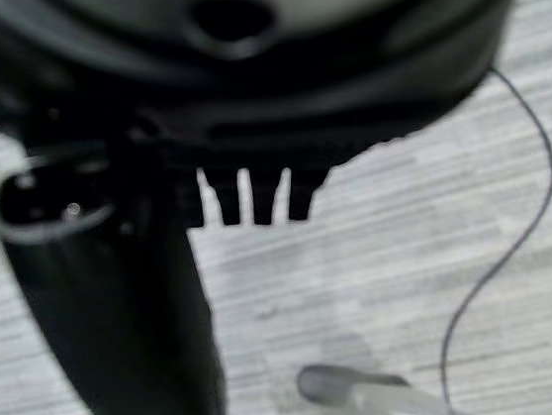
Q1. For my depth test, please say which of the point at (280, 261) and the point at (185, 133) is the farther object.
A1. The point at (280, 261).

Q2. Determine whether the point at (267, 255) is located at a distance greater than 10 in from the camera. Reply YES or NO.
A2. YES.

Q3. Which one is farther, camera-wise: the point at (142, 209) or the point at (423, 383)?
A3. The point at (423, 383).

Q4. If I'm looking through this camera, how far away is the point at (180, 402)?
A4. ~2.2 in.

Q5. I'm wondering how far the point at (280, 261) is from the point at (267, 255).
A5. ~1.3 in.

